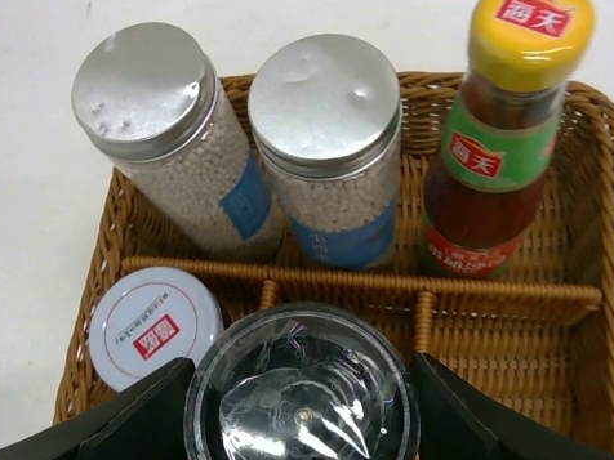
the silver-lidded jar seen at (324,97) width across	5.5 cm
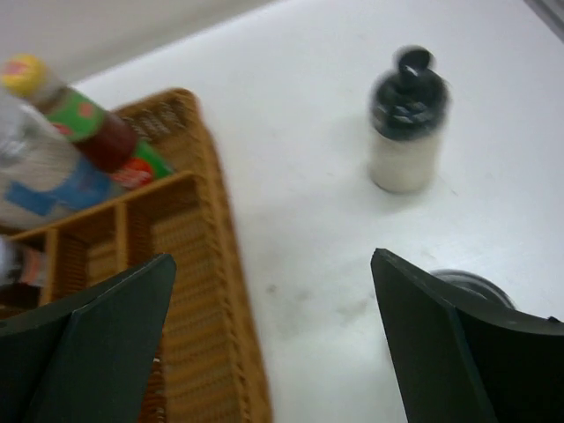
the black-lidded jar seen at (410,96) width across	5.5 cm
